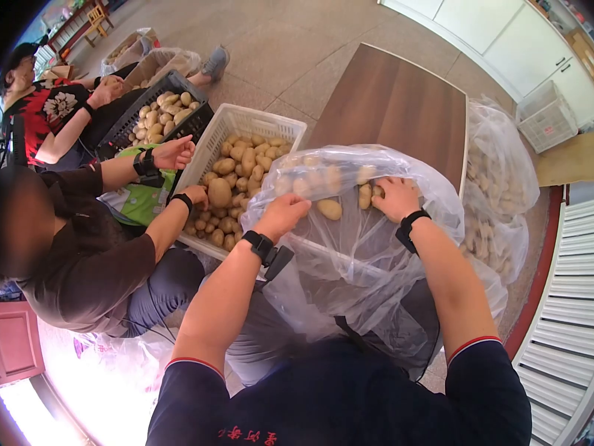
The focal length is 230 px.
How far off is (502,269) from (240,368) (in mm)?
1231

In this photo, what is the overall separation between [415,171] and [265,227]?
1.098 feet

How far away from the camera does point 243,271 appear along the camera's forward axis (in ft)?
1.18

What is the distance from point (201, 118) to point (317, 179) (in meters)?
0.51

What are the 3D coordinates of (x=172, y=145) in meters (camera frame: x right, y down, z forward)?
(-0.313, -0.196, 0.489)

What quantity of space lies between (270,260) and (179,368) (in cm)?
24.4

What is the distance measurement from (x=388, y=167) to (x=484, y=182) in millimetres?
693

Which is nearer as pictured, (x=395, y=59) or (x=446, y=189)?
(x=446, y=189)

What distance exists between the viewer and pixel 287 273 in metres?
0.56

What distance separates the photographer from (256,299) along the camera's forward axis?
17.93 inches

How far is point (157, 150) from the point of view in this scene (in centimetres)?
47.9

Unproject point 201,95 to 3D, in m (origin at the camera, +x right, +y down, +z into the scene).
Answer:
(-0.518, -0.683, 1.011)

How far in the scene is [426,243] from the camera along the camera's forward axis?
1.313ft

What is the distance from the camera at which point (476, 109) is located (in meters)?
0.89

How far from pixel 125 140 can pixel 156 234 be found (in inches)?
27.65

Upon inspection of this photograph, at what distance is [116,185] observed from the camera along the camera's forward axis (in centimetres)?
47.0

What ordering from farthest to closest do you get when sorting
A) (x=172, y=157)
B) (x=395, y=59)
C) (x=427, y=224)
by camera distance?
(x=395, y=59), (x=172, y=157), (x=427, y=224)

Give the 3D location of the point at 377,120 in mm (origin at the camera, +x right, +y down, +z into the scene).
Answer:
(261, -341, 668)

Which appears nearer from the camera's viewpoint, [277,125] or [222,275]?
[222,275]

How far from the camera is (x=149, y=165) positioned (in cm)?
48.1

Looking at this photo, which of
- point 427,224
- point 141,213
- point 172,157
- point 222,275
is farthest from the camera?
point 141,213

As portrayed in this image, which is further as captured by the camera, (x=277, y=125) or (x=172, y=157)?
(x=277, y=125)

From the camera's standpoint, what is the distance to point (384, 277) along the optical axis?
0.58 meters
